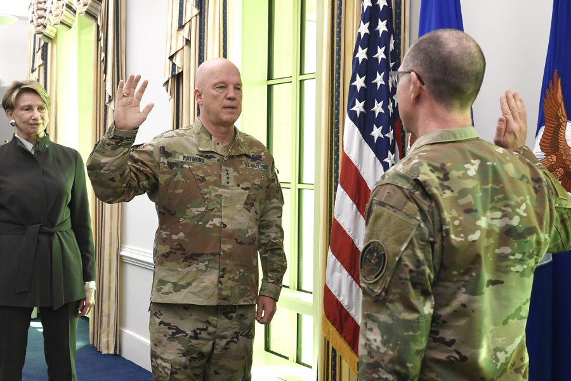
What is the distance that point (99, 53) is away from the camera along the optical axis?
15.6 ft

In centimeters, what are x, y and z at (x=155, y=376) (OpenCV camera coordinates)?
(-47, 67, 211)

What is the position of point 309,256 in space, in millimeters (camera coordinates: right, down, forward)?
(140, 389, 3420)

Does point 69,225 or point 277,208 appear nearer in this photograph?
point 277,208

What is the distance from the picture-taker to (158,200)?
214 cm

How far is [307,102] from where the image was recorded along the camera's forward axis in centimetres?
340

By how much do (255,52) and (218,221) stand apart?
1.72 metres

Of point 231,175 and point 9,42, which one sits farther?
point 9,42

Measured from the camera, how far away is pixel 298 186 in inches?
135

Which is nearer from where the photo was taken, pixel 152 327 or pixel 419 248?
pixel 419 248

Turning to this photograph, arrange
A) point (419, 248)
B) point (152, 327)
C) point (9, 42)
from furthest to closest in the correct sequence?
point (9, 42) > point (152, 327) > point (419, 248)

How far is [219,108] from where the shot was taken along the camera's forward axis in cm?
219

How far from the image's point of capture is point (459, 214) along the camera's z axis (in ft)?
3.84

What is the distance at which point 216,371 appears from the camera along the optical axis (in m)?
2.12

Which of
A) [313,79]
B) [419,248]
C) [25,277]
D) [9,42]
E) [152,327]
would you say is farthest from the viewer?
[9,42]

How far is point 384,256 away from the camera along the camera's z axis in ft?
3.79

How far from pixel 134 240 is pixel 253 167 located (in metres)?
2.38

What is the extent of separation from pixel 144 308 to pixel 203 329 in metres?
2.29

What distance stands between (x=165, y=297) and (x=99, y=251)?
284cm

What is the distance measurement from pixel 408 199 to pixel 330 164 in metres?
1.61

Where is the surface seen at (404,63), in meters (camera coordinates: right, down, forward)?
(0.26, -0.28, 1.29)

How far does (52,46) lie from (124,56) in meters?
1.91

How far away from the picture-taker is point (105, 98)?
4.64 meters
